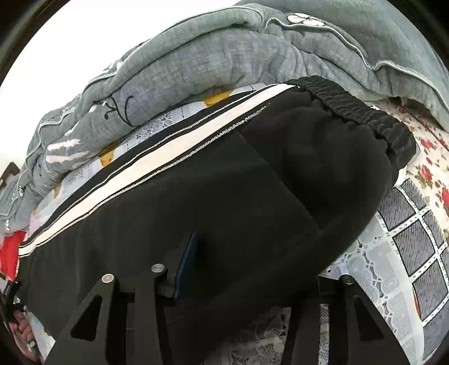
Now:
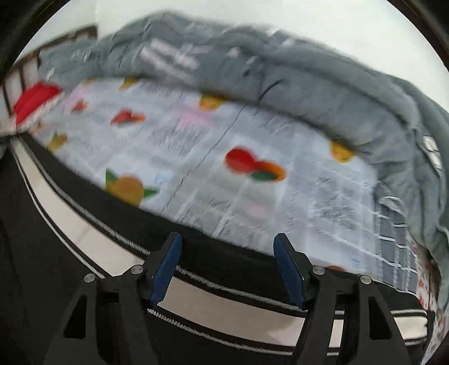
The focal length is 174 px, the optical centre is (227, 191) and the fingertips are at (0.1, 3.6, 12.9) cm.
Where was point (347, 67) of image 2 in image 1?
[160, 38]
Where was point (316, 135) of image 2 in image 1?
[189, 107]
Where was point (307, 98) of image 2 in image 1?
[154, 90]
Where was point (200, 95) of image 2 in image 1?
[99, 158]
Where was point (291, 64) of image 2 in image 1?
[126, 79]
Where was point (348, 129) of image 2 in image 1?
[204, 77]
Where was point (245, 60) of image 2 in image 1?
[101, 107]
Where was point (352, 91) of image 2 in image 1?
[178, 49]
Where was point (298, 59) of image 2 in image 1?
[126, 71]
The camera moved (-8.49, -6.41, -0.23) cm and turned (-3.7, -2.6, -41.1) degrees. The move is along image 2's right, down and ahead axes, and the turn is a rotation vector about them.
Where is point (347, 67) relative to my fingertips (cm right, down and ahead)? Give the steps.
In image 1: (160, 38)
Lens distortion: too large to triangulate
Depth ≈ 14.9 cm
Right of the camera ≈ 16.5 cm
Down from the camera ≈ -17.0 cm
Offset = (right, down, depth) - fingertips = (16.5, -17.0, 14.9) - (0.1, 3.6, 12.9) = (16.4, -20.6, 2.0) cm
Between the fingers? no
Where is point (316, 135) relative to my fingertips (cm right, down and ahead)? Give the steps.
In image 1: (189, 107)
Lens distortion: too large to triangulate
Depth ≈ 24.7 cm
Right of the camera ≈ 14.5 cm
Down from the camera ≈ -9.1 cm
Offset = (right, down, depth) - fingertips = (14.5, -9.1, 24.7) - (0.1, 3.6, 12.9) = (14.4, -12.7, 11.8) cm
Between the fingers? no
